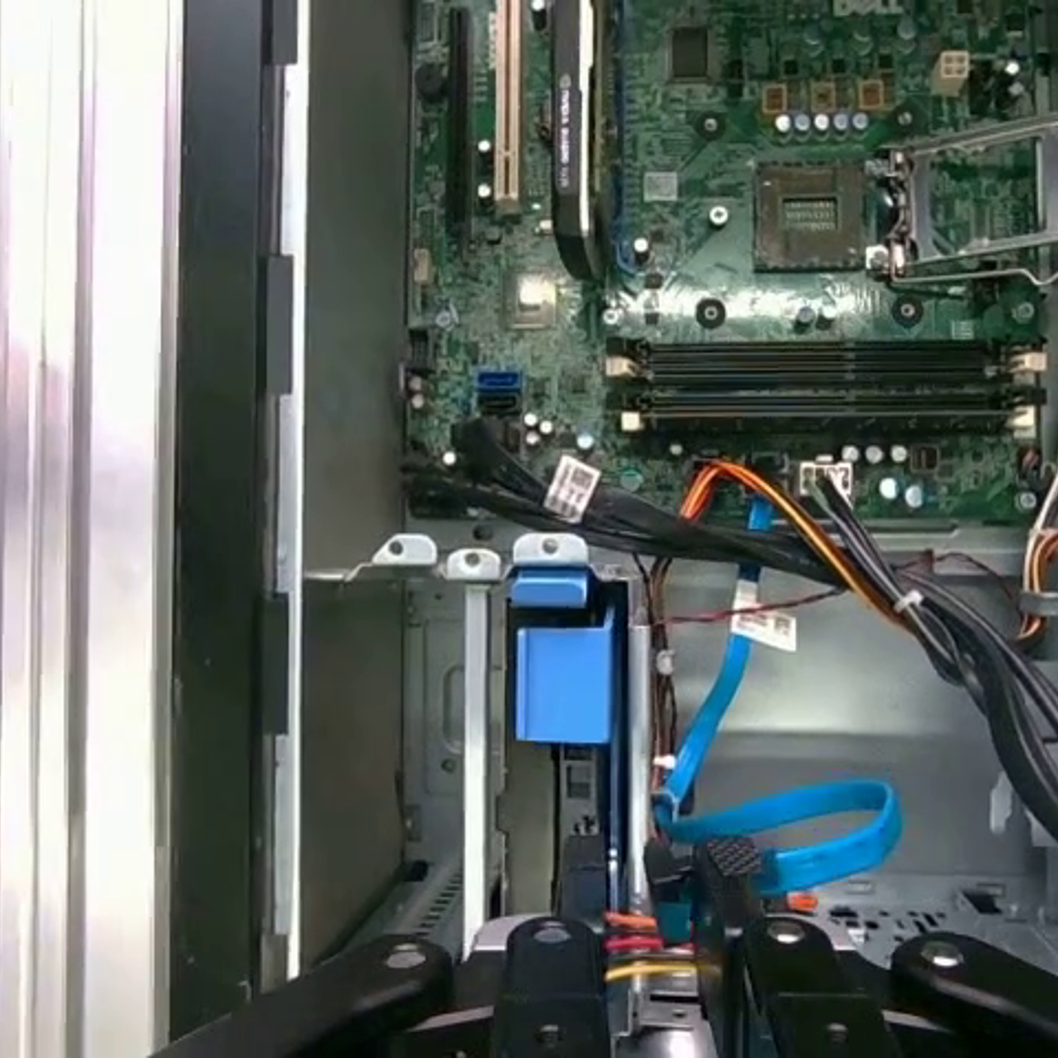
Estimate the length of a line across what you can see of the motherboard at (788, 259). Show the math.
Real span ≈ 23.3 cm
Opposite edges: (412, 254), (1029, 263)
Span in the image = √((1029 - 412)² + (263 - 254)²) = 617 px
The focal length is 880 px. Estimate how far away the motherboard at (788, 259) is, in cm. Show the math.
Depth = focal length · real span / span in the image = 880 · 23.3 / 617 = 33.2 cm
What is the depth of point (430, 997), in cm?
9.9
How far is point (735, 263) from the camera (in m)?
0.34
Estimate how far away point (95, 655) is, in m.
0.38
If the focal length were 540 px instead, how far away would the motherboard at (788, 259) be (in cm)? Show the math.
Depth = focal length · real span / span in the image = 540 · 23.3 / 617 = 20.4 cm
